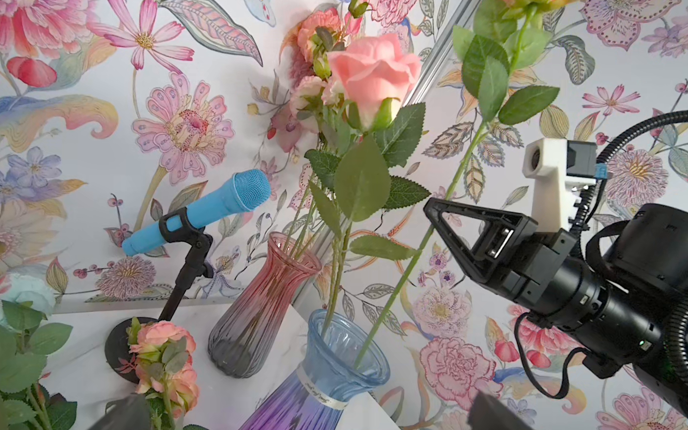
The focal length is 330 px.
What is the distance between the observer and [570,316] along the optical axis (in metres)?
0.296

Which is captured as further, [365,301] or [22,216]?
[365,301]

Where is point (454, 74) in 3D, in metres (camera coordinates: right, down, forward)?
(0.258, -0.312, 0.838)

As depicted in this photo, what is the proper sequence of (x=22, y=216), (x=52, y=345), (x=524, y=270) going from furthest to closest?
(x=22, y=216) → (x=52, y=345) → (x=524, y=270)

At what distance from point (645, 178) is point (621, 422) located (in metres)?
0.395

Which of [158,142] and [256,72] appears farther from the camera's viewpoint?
[256,72]

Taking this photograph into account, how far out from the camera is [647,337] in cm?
29.2

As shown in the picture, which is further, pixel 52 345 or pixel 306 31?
pixel 306 31

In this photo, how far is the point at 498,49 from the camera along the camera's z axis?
12.74 inches

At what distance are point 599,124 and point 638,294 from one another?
1.668 feet

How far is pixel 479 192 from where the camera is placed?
2.527ft

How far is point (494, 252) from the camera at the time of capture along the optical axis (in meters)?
0.304

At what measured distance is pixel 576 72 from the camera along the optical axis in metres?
0.723

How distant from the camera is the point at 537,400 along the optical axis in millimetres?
657

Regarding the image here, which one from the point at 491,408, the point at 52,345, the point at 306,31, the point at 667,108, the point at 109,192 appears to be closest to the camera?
the point at 491,408

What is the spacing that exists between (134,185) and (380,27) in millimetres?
523

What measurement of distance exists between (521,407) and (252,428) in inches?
21.80

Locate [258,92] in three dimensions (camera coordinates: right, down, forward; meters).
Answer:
(-0.140, -0.184, 0.530)

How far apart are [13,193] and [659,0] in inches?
41.82

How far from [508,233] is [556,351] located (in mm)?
492

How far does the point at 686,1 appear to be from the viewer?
26.14 inches

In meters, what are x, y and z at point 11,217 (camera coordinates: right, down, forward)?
(-0.394, 0.002, 0.353)

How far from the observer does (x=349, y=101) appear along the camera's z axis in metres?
0.235
